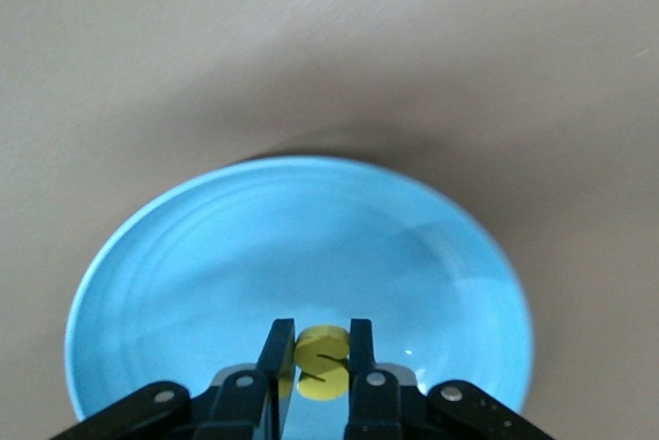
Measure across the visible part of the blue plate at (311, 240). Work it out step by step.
True size ≈ 17.5 cm
Edge pixels: (78, 289), (517, 281)
Apparent size = √((517 − 78)² + (289 − 281)²) = 439 px
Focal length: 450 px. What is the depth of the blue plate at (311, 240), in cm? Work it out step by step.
Distance from the camera = focal length × true size ÷ apparent size = 450 × 17.5 ÷ 439 = 17.9 cm
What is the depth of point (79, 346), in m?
0.18
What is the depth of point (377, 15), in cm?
17.7
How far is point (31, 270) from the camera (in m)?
0.20
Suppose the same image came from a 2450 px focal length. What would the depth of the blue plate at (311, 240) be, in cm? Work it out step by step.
Distance from the camera = focal length × true size ÷ apparent size = 2450 × 17.5 ÷ 439 = 97.7 cm
